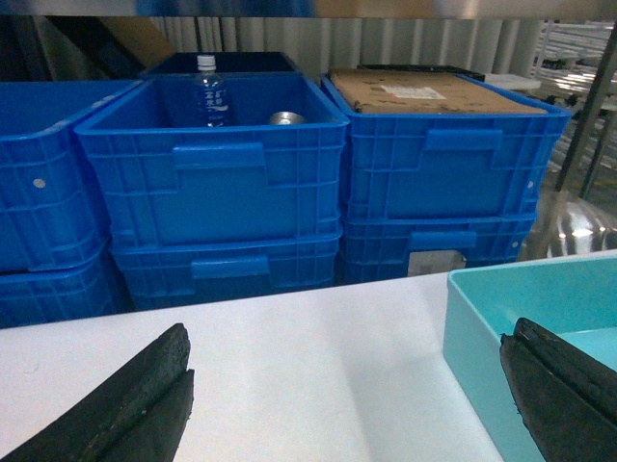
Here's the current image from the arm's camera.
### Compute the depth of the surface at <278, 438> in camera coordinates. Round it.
14 inches

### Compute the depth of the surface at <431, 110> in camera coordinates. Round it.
22 inches

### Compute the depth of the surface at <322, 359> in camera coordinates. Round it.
17 inches

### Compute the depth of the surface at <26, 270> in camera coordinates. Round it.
18 inches

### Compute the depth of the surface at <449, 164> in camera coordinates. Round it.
22 inches

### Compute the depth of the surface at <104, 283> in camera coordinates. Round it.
21 inches

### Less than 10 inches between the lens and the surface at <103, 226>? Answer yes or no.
no

